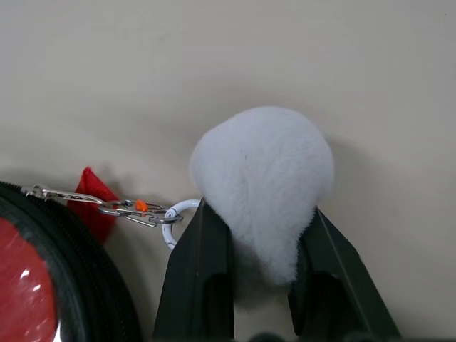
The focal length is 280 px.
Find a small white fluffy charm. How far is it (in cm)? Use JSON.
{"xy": [261, 167], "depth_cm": 6.7}
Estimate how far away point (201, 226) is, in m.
0.065
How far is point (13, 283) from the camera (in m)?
0.098
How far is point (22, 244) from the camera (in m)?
0.098
